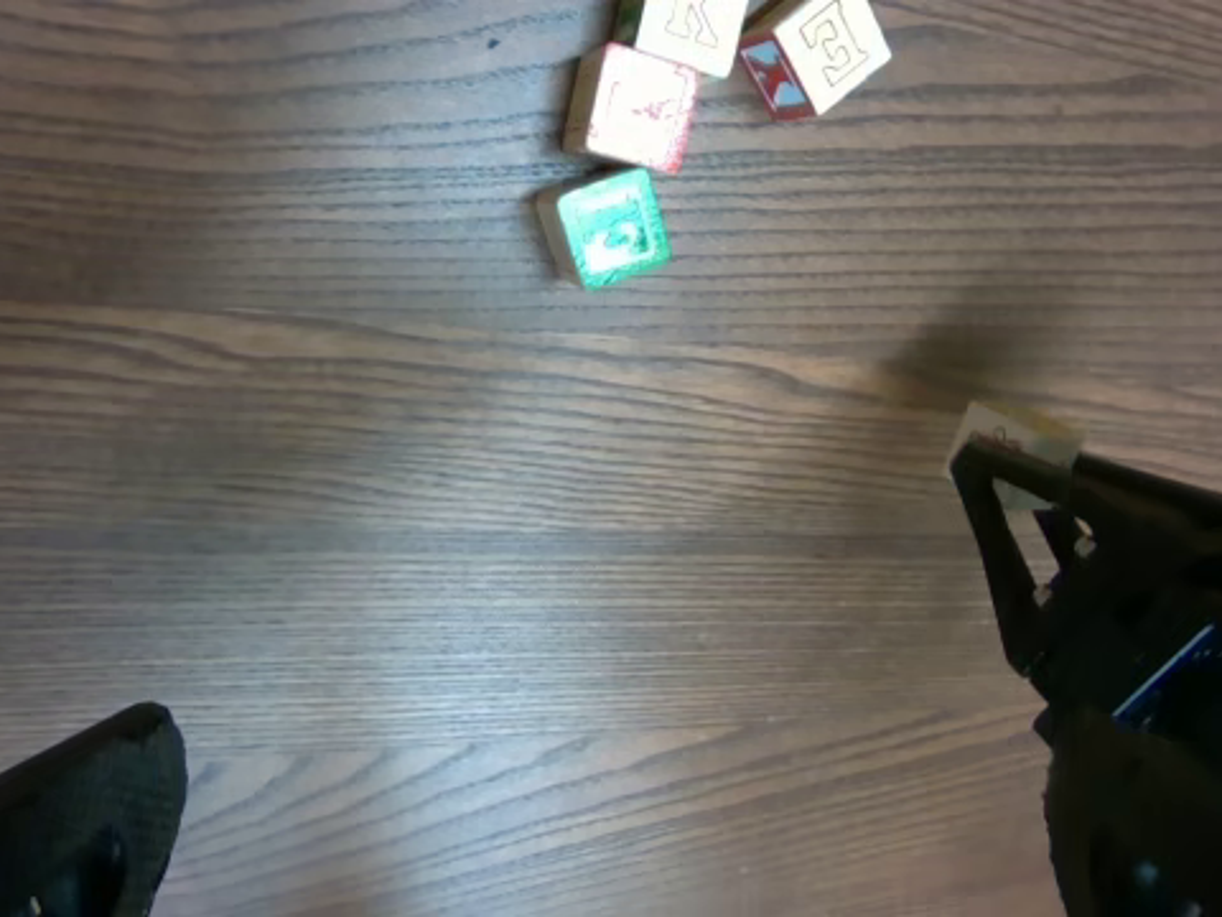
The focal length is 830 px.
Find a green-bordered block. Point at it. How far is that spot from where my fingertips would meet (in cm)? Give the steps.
Where the fingertips would meet: pixel (595, 753), depth ~ 9.5 cm
Green-bordered block: pixel (604, 217), depth ~ 24.5 cm
Forward = object depth - fingertip depth = 24.5 - 9.5 = 15.0 cm
Right of the fingertips ~ 0.1 cm
Down from the fingertips ~ -10.5 cm
Total distance = sqrt(forward**2 + right**2 + down**2) = sqrt(15.0**2 + 0.1**2 + (-10.5)**2) = 18.3 cm
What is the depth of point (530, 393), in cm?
28.7
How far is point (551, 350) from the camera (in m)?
0.285
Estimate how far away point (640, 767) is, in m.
0.353
